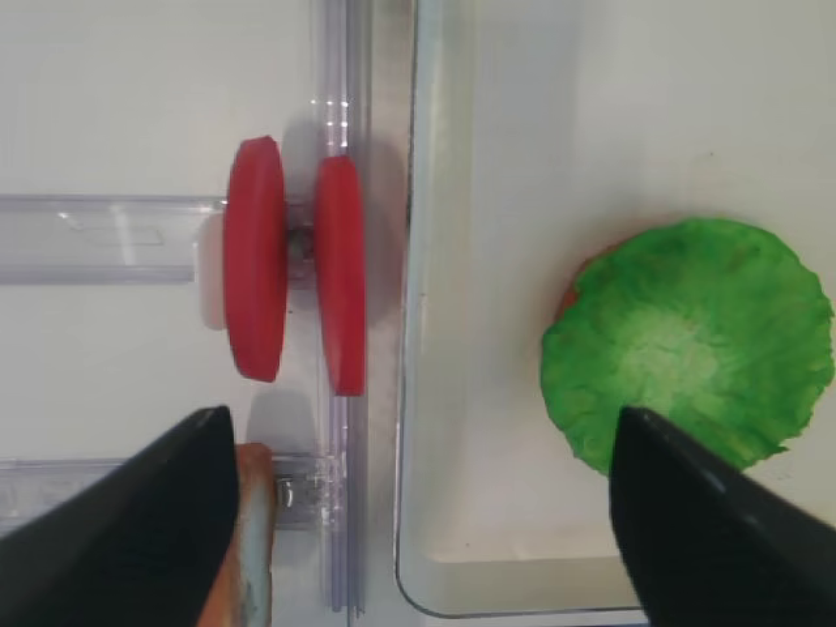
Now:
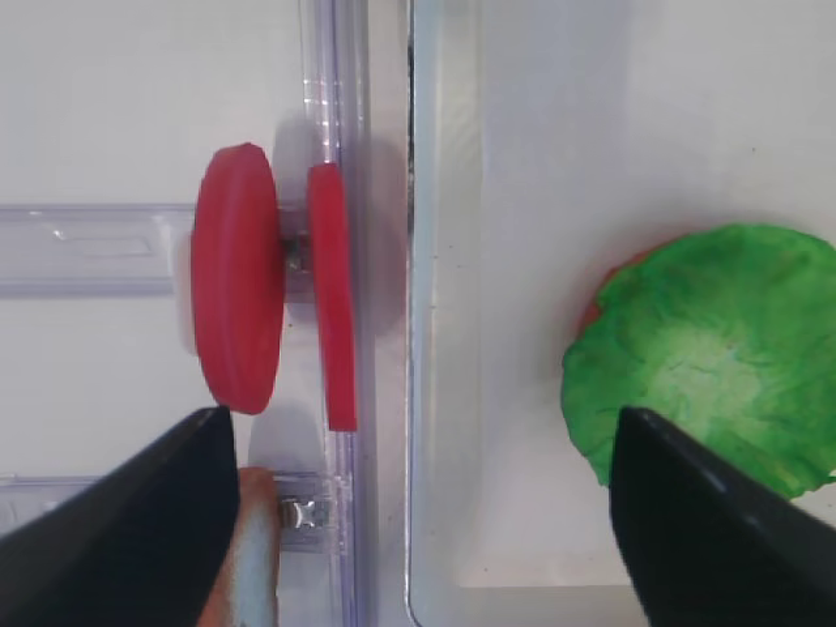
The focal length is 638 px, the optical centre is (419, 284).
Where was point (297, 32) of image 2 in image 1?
[304, 38]
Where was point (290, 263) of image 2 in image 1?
[293, 252]
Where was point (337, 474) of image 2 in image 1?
[330, 454]
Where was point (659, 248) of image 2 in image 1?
[628, 240]
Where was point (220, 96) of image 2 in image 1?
[230, 95]
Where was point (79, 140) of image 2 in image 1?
[94, 134]
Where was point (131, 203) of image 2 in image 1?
[142, 194]
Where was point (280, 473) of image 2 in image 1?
[276, 453]
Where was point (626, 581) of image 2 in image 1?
[597, 552]
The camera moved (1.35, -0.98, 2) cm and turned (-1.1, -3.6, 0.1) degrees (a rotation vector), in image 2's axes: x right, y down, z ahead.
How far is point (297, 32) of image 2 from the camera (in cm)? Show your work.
In image 1: (304, 38)
Lens distortion: small
Corrected for the turn = (304, 38) rotated by (1.1, 3.6, -0.1) degrees = (344, 26)
Parallax in x = 344 - 297 = 47 px
Pixels from centre = 344 - 419 = -75 px
Depth = (focal length * move right - pixels from centre * move ahead) / parallax = (638 * 1.35 - (-75) * 2) / 47 = (861.3 - (-150)) / 47 = 1011.3 / 47 = 21.5 cm
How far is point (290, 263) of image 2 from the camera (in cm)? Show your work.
In image 1: (293, 252)
Lens distortion: small
Corrected for the turn = (293, 252) rotated by (1.1, 3.6, -0.1) degrees = (334, 240)
Parallax in x = 334 - 290 = 44 px
Pixels from centre = 334 - 419 = -85 px
Depth = (focal length * move right - pixels from centre * move ahead) / parallax = (638 * 1.35 - (-85) * 2) / 44 = (861.3 - (-170)) / 44 = 1031.3 / 44 = 23.4 cm
